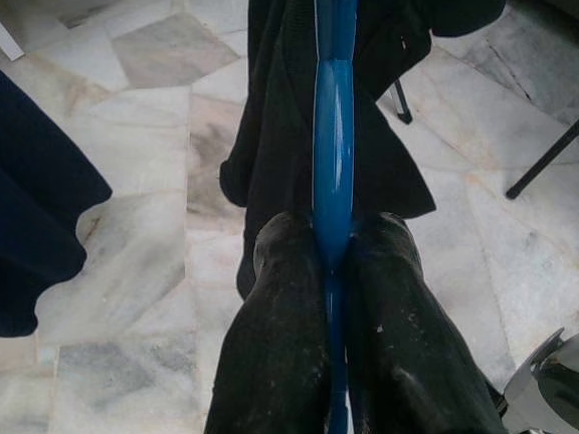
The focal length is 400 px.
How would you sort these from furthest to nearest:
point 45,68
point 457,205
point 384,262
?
point 45,68 → point 457,205 → point 384,262

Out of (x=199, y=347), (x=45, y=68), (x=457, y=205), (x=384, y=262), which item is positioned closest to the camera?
(x=384, y=262)

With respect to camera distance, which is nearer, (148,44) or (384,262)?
(384,262)

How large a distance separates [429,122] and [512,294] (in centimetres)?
43.2

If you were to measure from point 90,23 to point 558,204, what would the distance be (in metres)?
1.252

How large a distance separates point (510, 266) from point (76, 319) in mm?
859

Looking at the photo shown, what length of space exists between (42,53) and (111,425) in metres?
0.922

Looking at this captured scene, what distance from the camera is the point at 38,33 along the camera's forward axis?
3.519ft

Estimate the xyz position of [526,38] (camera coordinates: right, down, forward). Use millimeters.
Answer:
(638, -481, 1059)

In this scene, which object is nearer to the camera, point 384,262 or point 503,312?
point 384,262

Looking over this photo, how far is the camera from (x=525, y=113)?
0.956 m

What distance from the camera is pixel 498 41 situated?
1056 millimetres

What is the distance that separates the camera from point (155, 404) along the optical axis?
0.698 m

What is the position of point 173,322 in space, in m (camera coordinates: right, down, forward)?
(-0.220, 0.201, 0.759)

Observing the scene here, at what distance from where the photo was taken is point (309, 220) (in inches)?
3.52

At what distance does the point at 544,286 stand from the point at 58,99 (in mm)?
1171

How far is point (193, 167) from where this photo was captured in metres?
0.906

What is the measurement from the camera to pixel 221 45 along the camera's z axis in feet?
3.456

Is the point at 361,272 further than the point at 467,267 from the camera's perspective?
No

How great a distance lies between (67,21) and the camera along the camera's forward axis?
109.2cm

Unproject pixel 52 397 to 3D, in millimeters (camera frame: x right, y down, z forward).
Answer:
(-417, 318, 703)

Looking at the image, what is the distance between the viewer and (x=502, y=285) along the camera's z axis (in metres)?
0.781

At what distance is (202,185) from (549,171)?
781 millimetres
